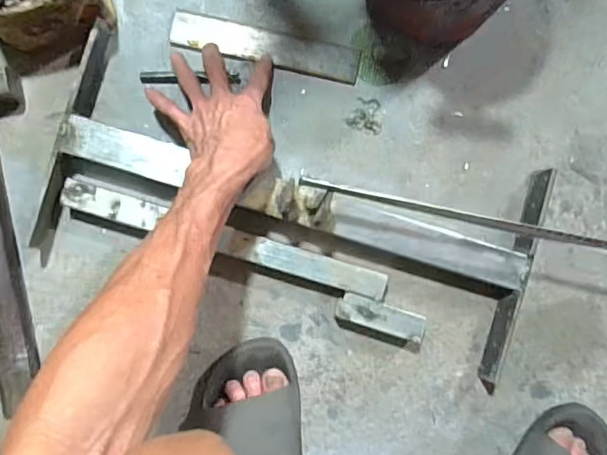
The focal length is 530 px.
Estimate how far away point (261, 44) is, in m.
0.585
